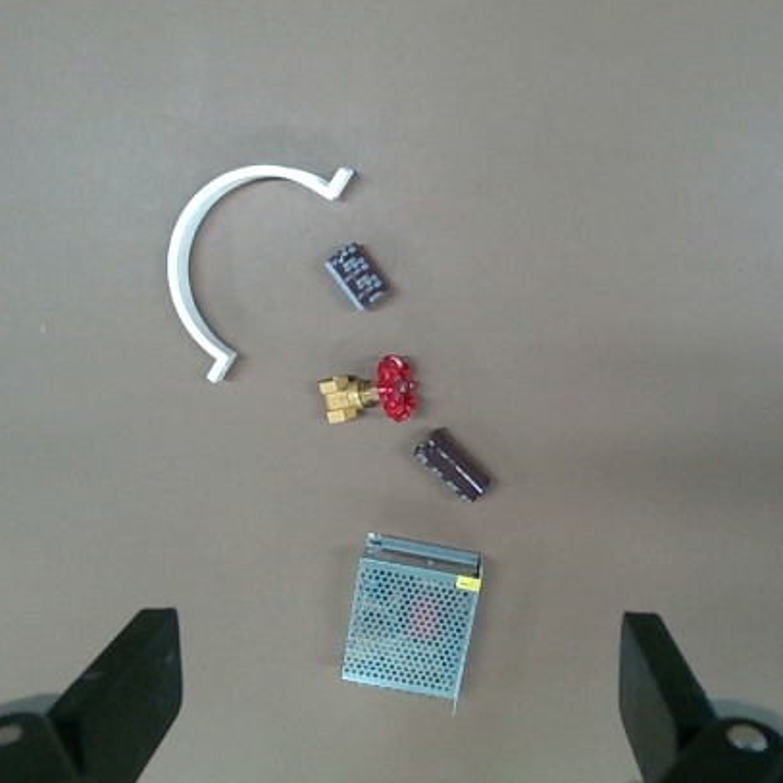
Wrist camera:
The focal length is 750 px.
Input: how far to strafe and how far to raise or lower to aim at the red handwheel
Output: Aiming the tool tip at the red handwheel without moving forward requires 29 millimetres to the left and 15 millimetres up.
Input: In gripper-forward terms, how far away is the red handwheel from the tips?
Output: The remaining forward travel before the fingers are even with the red handwheel is 406 millimetres.
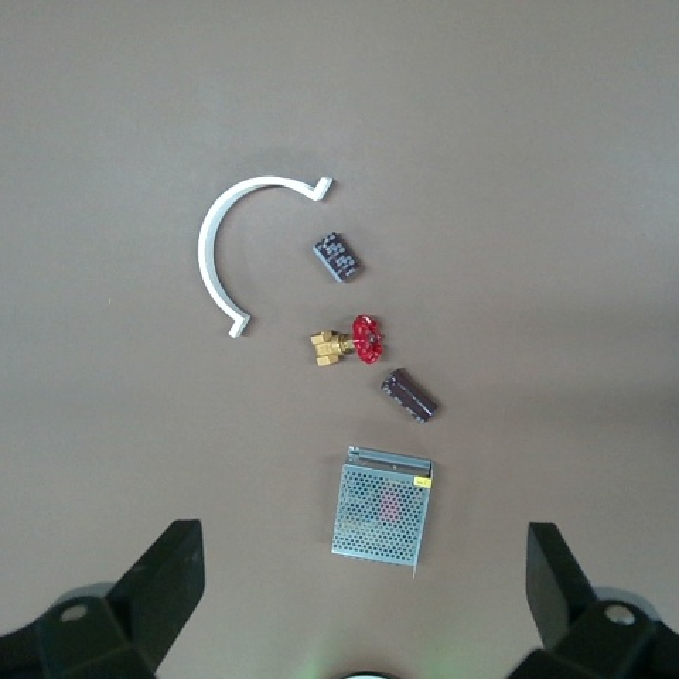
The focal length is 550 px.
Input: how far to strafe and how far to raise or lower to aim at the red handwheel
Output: Aiming the tool tip at the red handwheel without moving forward requires 26 millimetres to the left and 41 millimetres up.
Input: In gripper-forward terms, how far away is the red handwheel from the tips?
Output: The remaining forward travel before the fingers are even with the red handwheel is 407 millimetres.
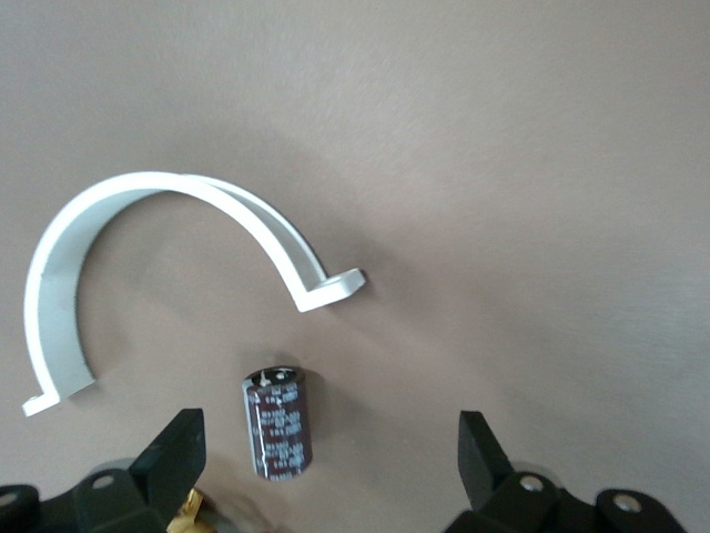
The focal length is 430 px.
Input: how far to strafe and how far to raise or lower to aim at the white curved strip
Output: Aiming the tool tip at the white curved strip without moving forward requires 151 millimetres to the left and 1 millimetre up.
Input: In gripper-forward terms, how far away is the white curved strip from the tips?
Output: The remaining forward travel before the fingers are even with the white curved strip is 68 millimetres.
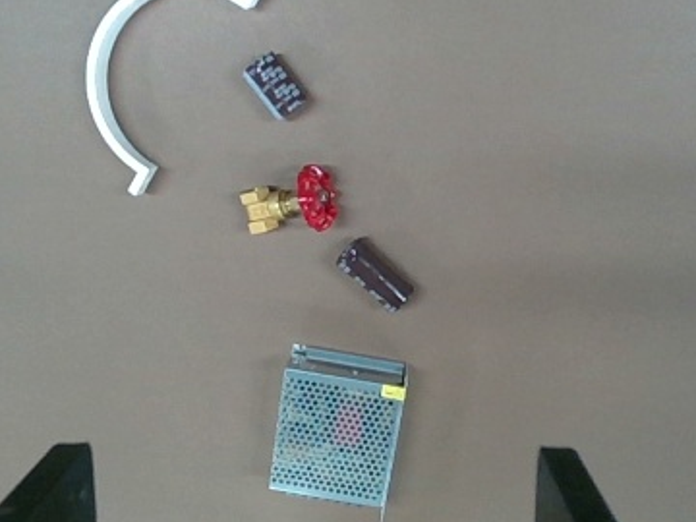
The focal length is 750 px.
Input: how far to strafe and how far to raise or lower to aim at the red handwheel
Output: Aiming the tool tip at the red handwheel without moving forward requires 27 millimetres to the left and 44 millimetres up.
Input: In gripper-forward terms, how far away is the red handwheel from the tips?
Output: The remaining forward travel before the fingers are even with the red handwheel is 409 millimetres.
